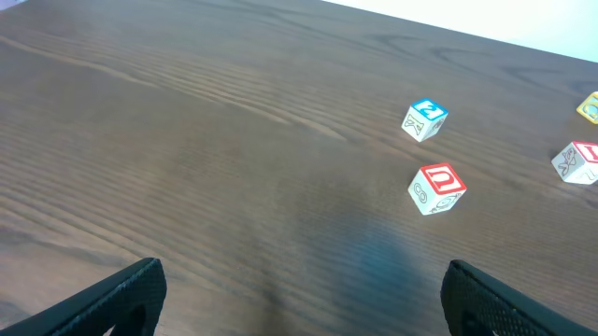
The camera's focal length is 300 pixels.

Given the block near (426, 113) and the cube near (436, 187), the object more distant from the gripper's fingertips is the block.
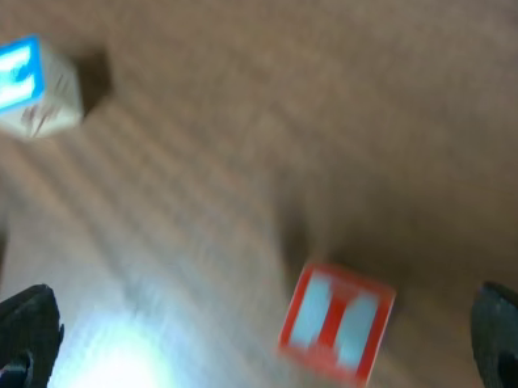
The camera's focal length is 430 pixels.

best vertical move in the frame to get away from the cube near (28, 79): down
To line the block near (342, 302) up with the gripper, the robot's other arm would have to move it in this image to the left.
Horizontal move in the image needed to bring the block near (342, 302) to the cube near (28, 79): left.
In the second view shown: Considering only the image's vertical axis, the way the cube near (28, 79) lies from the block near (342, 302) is up.
